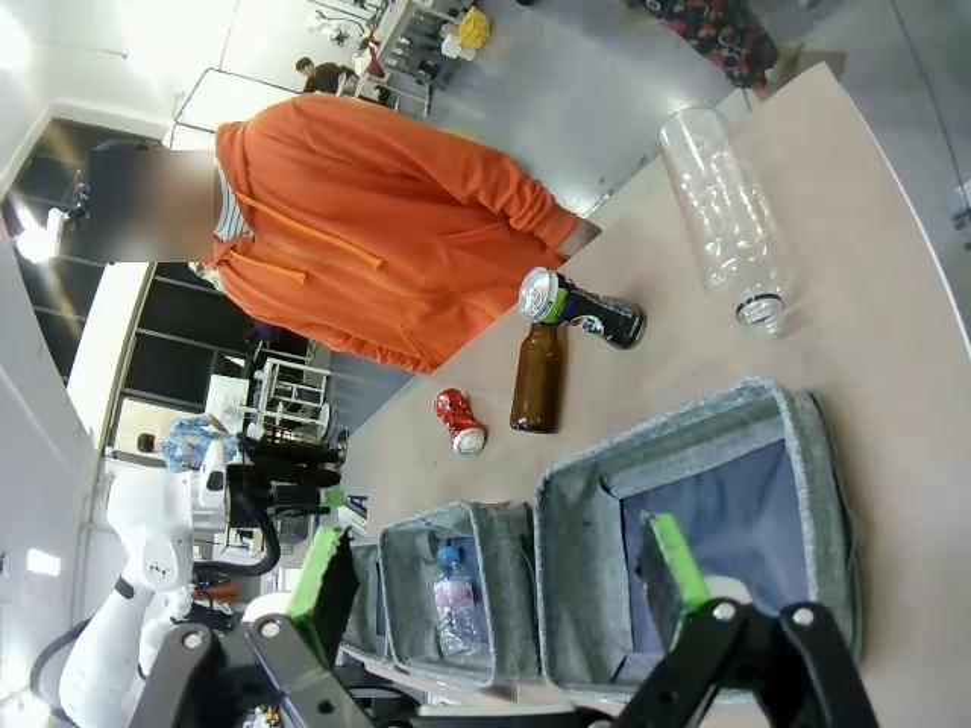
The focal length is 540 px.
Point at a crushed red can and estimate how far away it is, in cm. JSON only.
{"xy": [466, 433], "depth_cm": 81.3}
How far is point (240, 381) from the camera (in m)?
5.648
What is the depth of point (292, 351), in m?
6.219
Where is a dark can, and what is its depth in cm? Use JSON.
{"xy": [551, 299], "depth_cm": 51.8}
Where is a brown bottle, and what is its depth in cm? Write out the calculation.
Pixel: (534, 413)
Endpoints: (518, 375), (560, 382)
Size in pixels = √((560 − 518)² + (382 − 375)²) = 43 px
True size ≈ 5.3 cm
Distance from the camera = focal length × true size ÷ size in pixels = 540 × 5.3 ÷ 43 = 66.6 cm
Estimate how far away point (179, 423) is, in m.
4.245
